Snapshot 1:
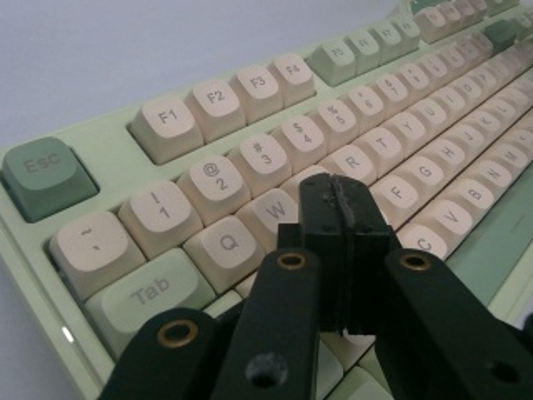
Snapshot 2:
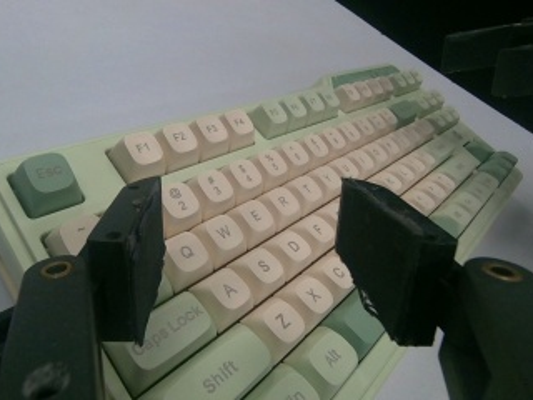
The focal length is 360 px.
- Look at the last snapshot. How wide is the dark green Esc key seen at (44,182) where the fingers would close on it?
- It's about 2.0 cm across.
